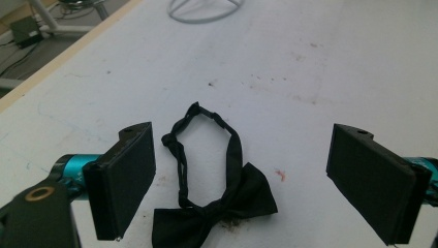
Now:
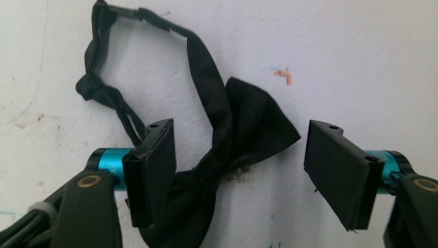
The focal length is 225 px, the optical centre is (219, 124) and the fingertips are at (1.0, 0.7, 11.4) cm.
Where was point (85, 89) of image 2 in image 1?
[166, 140]
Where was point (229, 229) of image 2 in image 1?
out of view
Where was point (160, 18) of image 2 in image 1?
[222, 120]
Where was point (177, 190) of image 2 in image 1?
[188, 215]
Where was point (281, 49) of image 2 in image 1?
[284, 159]
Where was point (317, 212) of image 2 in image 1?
out of view
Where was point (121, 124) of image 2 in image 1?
[177, 170]
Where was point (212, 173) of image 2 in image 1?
[215, 210]
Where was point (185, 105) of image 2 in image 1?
[215, 170]
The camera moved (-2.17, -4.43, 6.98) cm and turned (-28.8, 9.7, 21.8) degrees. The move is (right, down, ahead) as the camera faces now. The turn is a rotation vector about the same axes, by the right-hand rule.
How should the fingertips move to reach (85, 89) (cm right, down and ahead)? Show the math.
In image 1: (166, 140)
Lens distortion: small
With the camera's turn undone = (166, 140) rotated by (28.8, -9.7, -21.8) degrees = (106, 51)
Shift in y = 51 - 89 = -38 px
Pixels from centre = 51 - 124 = -73 px
Depth = (focal length * move down - pixels from centre * move ahead) / shift = (225 * (-4.43) - (-73) * 6.98) / (-38) = (-996.75 - (-509.54)) / (-38) = -487.21 / (-38) = 12.8 cm
Right of the camera = (x - centre x) * depth / focal length = (85 - 219) * 12.8 / 225 = -7.6 cm
Down from the camera = (y - centre y) * depth / focal length = (89 - 124) * 12.8 / 225 = -2.0 cm
Offset = (right, down, depth) - fingertips = (-7.6, -2.0, 12.8) - (1.0, 0.7, 11.4) = (-8.6, -2.7, 1.4) cm
Between the fingers? no
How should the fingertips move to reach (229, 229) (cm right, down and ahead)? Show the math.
In image 1: out of view, so can't triangulate
Depth by eye ≈ 12.5 cm
Right of the camera = (x - centre x) * depth / focal length = (229 - 219) * 12.5 / 225 = 0.6 cm
Down from the camera = (y - centre y) * depth / focal length = (229 - 124) * 12.5 / 225 = 5.8 cm
Offset = (right, down, depth) - fingertips = (0.6, 5.8, 12.5) - (1.0, 0.7, 11.4) = (-0.4, 5.1, 1.1) cm
Between the fingers? no
